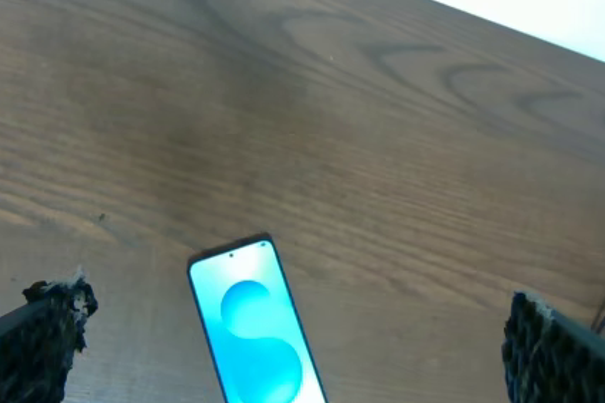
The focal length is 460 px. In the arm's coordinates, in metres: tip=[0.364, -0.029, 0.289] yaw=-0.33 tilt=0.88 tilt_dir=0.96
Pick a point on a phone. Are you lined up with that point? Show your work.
Phone: at (268, 375)
Going straight down, the gripper lands at: (176, 338)
Gap right in the picture ≈ 0.073 m
Gap up in the picture ≈ -0.027 m
Picture right, in the arm's axes = (cos(yaw), sin(yaw)) = (cos(-0.33), sin(-0.33)) = (0.946, -0.324)
Picture up, in the arm's axes = (-sin(yaw), cos(yaw)) = (0.324, 0.946)
Move = gap right × picture right + gap up × picture up = 0.073 × (0.946, -0.324) + (-0.027) × (0.324, 0.946) = (0.060, -0.049) m
Target = tip + move = (0.364, -0.029) + (0.060, -0.049) = (0.424, -0.078) m
Length of the move = √(0.060² + (-0.049)²) = 0.077 m
Lined up (within 0.02 m)? 0.077 ≥ 0.02, so no
